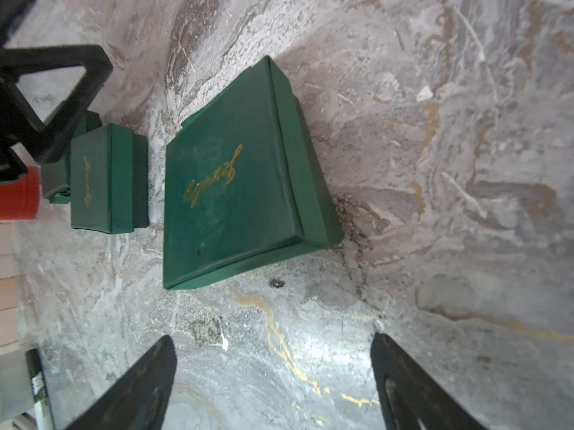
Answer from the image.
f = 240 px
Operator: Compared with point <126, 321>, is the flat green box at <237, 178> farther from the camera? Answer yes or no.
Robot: no
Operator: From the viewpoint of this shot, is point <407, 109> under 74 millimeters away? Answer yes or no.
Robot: no
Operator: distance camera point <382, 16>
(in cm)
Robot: 12.1 centimeters
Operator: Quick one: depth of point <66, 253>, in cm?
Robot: 33.0 centimeters
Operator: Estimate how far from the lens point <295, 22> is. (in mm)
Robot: 146 millimeters
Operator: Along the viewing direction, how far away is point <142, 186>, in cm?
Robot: 21.9 centimeters
